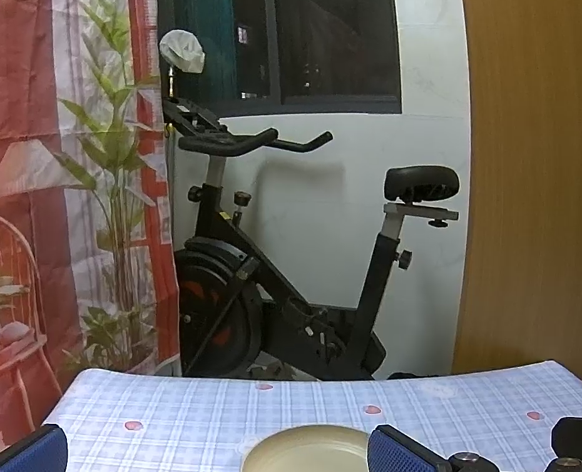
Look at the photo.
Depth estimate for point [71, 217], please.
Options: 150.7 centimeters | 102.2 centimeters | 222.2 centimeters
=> 102.2 centimeters
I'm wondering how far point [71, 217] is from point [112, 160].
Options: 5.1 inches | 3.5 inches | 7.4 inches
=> 7.4 inches
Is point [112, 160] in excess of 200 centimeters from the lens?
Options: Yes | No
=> No
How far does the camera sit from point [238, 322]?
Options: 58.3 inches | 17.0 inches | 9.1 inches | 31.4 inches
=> 58.3 inches
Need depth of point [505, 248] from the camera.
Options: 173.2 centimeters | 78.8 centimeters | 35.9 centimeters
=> 78.8 centimeters
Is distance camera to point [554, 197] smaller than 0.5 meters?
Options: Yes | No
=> No
